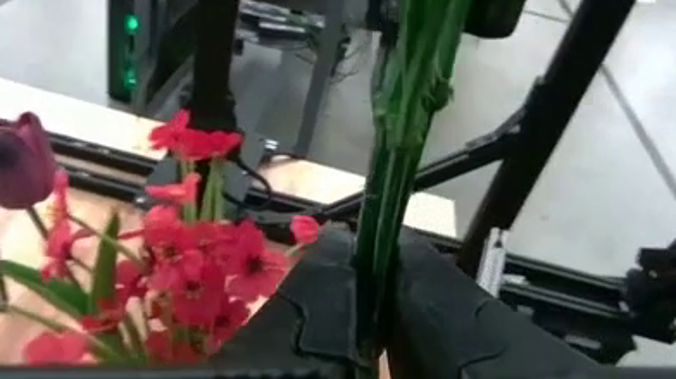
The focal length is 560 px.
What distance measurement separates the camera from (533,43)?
403.5cm

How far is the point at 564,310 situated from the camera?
72.5cm

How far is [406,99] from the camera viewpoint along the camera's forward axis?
0.082 m

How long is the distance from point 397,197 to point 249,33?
110.94 inches

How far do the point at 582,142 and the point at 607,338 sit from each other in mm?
2464

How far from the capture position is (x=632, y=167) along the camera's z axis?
286.7 centimetres

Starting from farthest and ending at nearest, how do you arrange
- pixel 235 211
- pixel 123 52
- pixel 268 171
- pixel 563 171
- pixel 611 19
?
pixel 563 171, pixel 123 52, pixel 268 171, pixel 235 211, pixel 611 19

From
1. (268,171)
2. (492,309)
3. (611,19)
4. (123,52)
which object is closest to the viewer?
(492,309)

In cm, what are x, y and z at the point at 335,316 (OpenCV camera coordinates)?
(0.0, 1.6, 7.1)

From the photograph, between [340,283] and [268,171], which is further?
[268,171]

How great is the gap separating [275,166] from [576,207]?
2012 mm

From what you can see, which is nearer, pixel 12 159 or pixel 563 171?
pixel 12 159

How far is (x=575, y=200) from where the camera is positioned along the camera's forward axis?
2.521m

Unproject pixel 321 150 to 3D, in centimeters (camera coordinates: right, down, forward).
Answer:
(-6.9, -16.0, 228.1)

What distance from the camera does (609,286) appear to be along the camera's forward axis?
76.9cm

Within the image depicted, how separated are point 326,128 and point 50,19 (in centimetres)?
153.0

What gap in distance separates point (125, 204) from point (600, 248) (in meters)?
2.082

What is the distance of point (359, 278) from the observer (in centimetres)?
9.3

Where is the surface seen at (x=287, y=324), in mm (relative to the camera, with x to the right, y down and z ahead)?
(-6, 16, 68)

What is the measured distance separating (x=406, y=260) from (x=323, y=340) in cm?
2.9

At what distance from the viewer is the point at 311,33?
2681mm

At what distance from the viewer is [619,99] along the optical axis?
3.543m

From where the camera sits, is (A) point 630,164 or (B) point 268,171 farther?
(A) point 630,164
